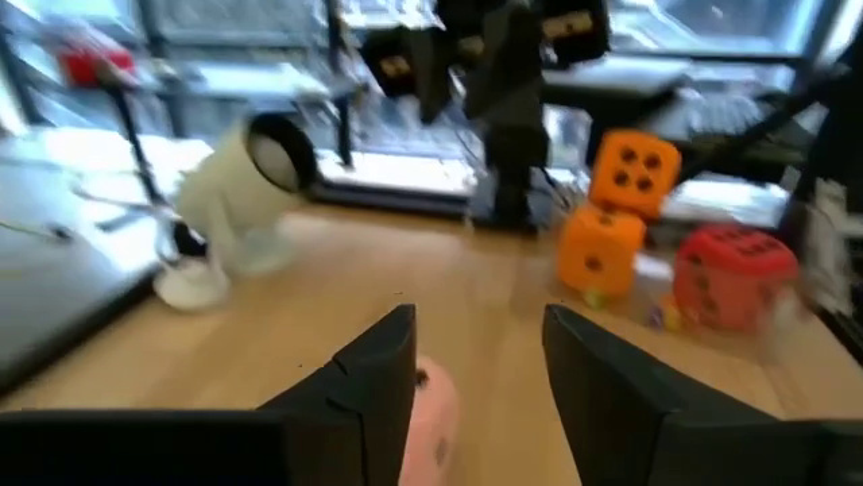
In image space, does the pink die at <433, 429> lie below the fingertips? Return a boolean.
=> true
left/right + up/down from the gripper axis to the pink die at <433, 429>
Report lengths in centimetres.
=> left: 1.2cm, down: 13.2cm
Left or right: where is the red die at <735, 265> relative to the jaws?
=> right
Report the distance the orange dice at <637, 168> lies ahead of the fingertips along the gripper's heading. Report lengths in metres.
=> 0.393m
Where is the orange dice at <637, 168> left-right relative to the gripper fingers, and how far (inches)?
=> right: 8.4in
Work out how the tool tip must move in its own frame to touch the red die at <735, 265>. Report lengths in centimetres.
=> right: 27.8cm, down: 10.3cm, forward: 29.1cm
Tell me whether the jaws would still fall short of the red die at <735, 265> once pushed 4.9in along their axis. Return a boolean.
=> true
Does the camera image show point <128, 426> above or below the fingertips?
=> below
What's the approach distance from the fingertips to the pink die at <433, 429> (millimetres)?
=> 106mm
